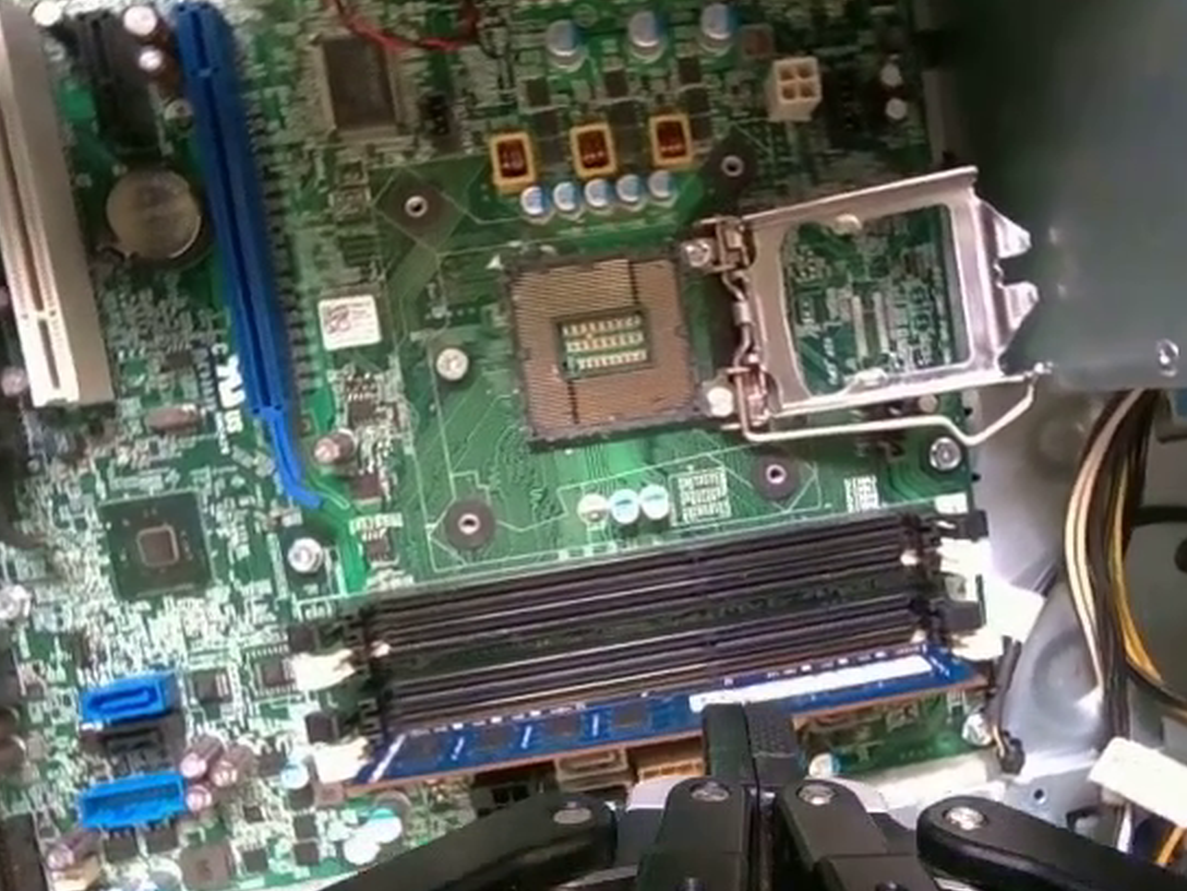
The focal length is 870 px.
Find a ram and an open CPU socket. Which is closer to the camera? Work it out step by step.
Ram: pixel (564, 728), depth ≈ 18.6 cm
Open CPU socket: pixel (605, 352), depth ≈ 20.7 cm
Depths: 18.6 < 20.7
Answer: ram
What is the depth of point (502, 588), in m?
0.202
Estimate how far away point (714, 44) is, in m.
0.201
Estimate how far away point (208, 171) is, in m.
0.188
